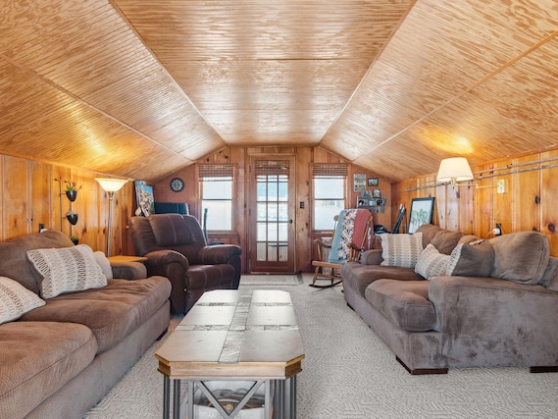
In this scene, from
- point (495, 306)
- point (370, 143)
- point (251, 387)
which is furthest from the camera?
point (370, 143)

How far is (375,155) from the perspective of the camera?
575cm

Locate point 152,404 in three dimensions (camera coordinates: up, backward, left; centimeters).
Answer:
(-107, -222, 69)

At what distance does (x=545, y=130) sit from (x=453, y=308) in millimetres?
1396

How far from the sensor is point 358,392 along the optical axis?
2.42 metres

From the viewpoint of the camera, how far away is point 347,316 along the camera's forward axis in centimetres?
415

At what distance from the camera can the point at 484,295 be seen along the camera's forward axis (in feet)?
8.85

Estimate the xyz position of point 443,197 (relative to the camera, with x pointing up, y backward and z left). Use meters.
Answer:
(0.14, -4.83, -1.94)

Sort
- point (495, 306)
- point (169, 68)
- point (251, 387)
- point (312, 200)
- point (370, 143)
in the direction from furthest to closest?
1. point (312, 200)
2. point (370, 143)
3. point (169, 68)
4. point (495, 306)
5. point (251, 387)

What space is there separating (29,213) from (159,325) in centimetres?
146

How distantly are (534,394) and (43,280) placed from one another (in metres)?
3.16

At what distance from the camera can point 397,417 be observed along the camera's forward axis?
212cm

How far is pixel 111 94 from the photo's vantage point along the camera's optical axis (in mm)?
3265

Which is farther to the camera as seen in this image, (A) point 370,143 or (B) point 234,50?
(A) point 370,143

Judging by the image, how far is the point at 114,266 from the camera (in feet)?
11.6

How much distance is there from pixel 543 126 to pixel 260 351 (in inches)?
96.5

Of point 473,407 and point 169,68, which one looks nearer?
point 473,407

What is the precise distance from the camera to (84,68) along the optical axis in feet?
8.86

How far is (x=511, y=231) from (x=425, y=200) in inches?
73.2

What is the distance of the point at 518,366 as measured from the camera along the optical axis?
2758 mm

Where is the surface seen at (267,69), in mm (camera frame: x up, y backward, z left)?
(1165, -3378, 98)

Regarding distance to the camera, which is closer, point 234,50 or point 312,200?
point 234,50

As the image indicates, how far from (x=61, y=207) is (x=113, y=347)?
2.06 m
